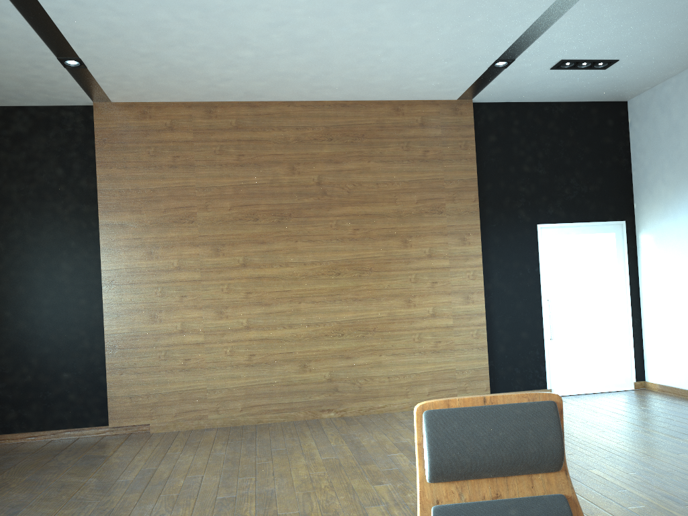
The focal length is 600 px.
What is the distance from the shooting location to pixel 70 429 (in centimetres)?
657

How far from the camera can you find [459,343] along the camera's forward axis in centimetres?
718

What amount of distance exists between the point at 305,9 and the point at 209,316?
3470 mm

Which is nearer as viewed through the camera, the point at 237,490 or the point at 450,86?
the point at 237,490

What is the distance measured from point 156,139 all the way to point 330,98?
6.71 feet

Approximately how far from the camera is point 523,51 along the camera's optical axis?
5.89 m

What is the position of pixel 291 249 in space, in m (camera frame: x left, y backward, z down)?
(0.61, -6.91, -0.42)

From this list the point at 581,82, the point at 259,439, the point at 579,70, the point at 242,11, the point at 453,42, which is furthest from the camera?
the point at 581,82

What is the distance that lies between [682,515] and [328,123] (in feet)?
17.3

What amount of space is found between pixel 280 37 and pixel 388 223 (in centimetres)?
257

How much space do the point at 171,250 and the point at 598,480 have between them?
191 inches

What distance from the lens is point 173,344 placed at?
6.69 m

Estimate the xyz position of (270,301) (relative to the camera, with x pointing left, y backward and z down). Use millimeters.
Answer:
(848, -6863, 182)

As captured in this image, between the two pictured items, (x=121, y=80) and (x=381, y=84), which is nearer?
(x=121, y=80)

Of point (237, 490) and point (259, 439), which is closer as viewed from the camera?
point (237, 490)

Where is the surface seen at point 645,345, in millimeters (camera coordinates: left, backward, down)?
(-3849, -7602, 760)

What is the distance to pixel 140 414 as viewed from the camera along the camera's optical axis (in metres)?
6.62

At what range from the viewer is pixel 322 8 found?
4771 millimetres

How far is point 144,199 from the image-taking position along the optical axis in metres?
6.69

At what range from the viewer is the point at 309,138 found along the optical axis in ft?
22.9

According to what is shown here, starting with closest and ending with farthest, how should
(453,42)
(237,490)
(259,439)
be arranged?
(237,490), (453,42), (259,439)

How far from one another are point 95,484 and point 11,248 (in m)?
3.17

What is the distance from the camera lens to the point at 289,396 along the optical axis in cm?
687
